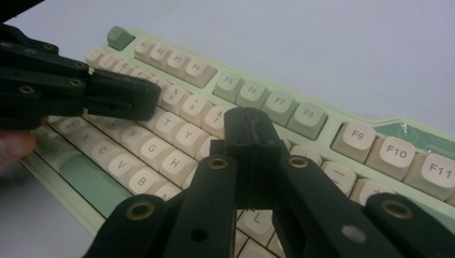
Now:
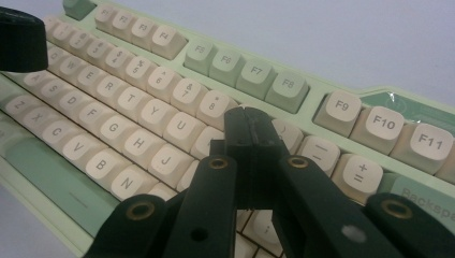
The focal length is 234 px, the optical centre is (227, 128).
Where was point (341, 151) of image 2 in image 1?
[357, 176]
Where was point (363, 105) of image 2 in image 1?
[377, 134]
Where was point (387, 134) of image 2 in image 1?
[400, 163]
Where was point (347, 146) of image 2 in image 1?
[362, 172]
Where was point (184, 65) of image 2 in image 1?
[213, 93]
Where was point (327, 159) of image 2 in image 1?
[345, 183]
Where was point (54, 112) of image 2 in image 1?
[100, 133]
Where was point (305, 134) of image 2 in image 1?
[324, 160]
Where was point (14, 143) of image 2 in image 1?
[66, 159]
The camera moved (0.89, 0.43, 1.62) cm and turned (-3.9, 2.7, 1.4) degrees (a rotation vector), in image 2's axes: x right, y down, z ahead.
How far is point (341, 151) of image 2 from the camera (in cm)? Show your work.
In image 1: (357, 176)
Lens distortion: small
Without the rotation = (357, 176) rotated by (3.9, -2.7, -1.4) degrees = (343, 156)
Disparity in y = 156 - 151 = 5 px, too small to triangulate
Estimated depth ~ 11.0 cm
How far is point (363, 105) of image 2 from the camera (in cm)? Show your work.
In image 1: (377, 134)
Lens distortion: small
Without the rotation = (377, 134) rotated by (3.9, -2.7, -1.4) degrees = (362, 115)
Disparity in y = 115 - 105 = 10 px
Pixels from centre = 115 - 128 = -13 px
Depth = (focal length * move down - pixels from centre * move ahead) / disparity = (234 * 0.43 - (-13) * 1.62) / 10 = (100.62 - (-21.06)) / 10 = 121.68 / 10 = 12.2 cm
